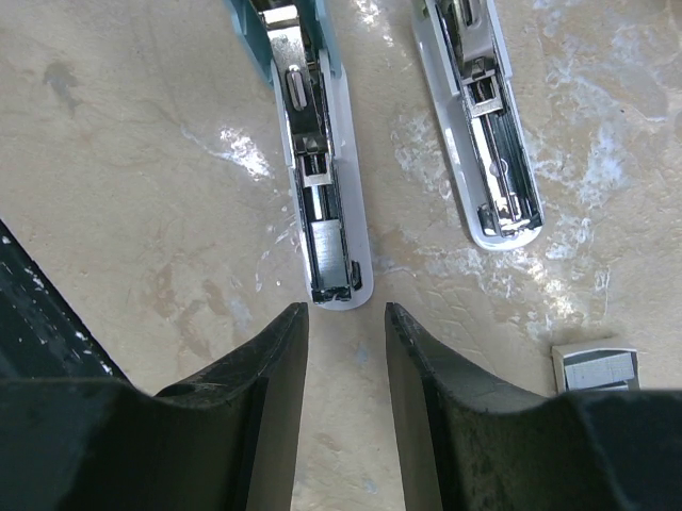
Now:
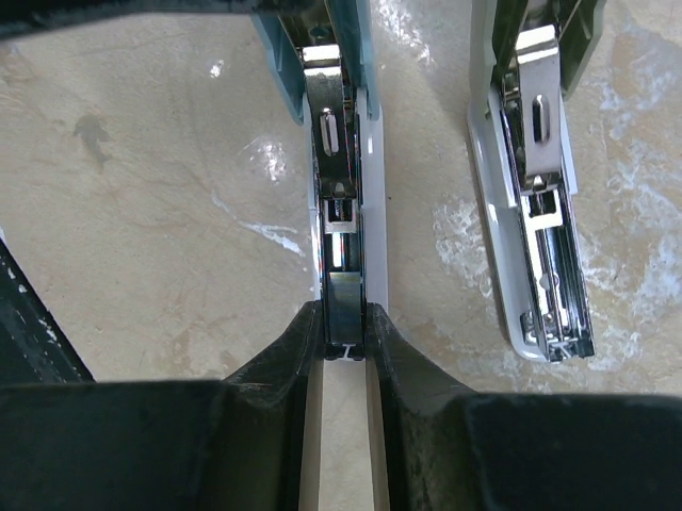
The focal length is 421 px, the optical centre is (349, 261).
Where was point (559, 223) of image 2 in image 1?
[500, 106]
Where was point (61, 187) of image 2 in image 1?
[35, 136]
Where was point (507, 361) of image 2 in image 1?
[471, 259]
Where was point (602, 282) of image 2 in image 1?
[551, 173]
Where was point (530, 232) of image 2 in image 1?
[474, 118]
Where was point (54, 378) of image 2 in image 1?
[44, 326]
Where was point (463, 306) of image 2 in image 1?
[425, 210]
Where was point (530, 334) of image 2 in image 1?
[488, 228]
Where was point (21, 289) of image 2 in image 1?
[5, 240]
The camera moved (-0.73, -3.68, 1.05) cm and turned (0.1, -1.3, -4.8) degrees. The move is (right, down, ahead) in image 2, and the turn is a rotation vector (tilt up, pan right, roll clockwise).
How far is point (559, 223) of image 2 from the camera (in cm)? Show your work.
Match in image 1: (500, 106)
Lens distortion: small
Without the rotation = (500, 106) rotated by (-0.1, 1.3, 4.8) degrees = (523, 119)
Parallax in y = 119 - 223 = -104 px
Pixels from centre = 119 - 261 = -142 px
Depth = (focal length × move down - pixels from centre × move ahead) / parallax = (421 × (-3.68) - (-142) × 1.05) / (-104) = (-1549.28 - (-149.1)) / (-104) = -1400.18 / (-104) = 13.5 cm
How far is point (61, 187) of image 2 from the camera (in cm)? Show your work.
Match in image 1: (35, 136)
Lens distortion: small
Without the rotation = (35, 136) rotated by (-0.1, 1.3, 4.8) degrees = (61, 114)
Parallax in y = 114 - 187 = -73 px
Pixels from centre = 114 - 261 = -147 px
Depth = (focal length × move down - pixels from centre × move ahead) / parallax = (421 × (-3.68) - (-147) × 1.05) / (-73) = (-1549.28 - (-154.35)) / (-73) = -1394.93 / (-73) = 19.1 cm
